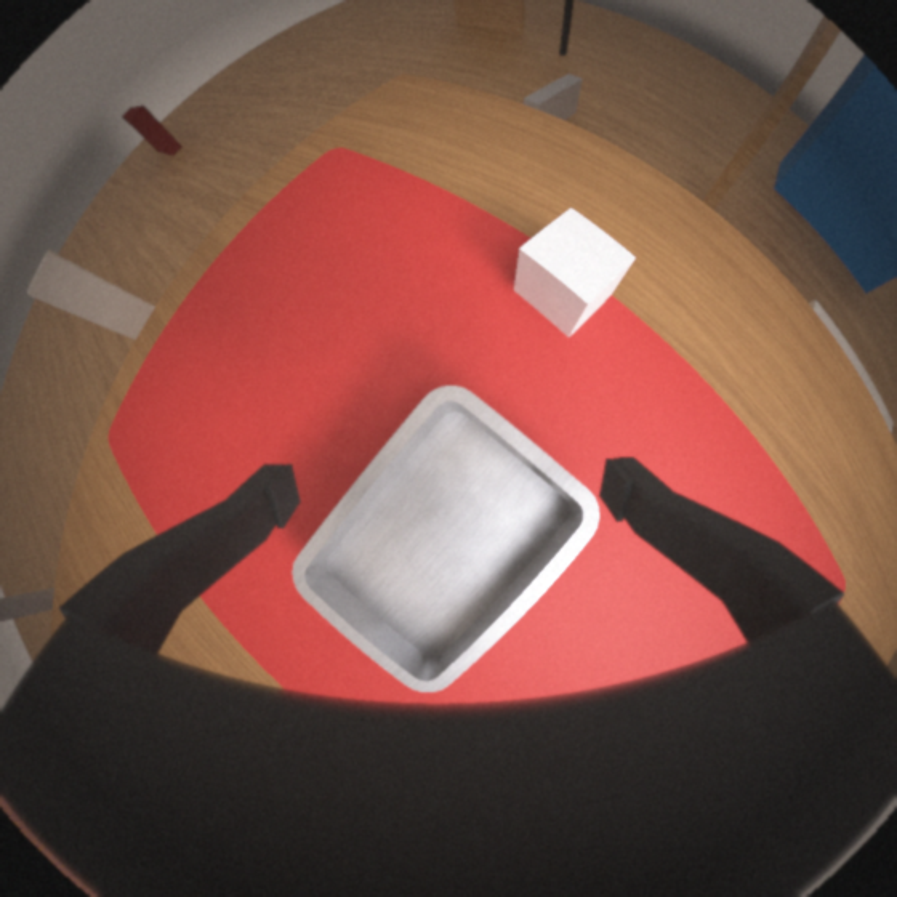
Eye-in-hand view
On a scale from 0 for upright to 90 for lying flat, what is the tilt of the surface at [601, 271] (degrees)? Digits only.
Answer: 90
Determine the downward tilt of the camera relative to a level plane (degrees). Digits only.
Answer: 83
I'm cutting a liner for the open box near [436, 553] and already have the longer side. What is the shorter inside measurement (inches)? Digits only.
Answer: 3.0
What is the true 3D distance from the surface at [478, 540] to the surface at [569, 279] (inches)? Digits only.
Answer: 5.0
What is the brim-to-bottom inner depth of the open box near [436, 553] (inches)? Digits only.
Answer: 1.0
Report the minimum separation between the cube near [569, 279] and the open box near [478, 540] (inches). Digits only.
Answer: 2.4
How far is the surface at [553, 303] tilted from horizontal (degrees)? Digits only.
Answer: 90
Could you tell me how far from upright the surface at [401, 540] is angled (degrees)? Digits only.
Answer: 90
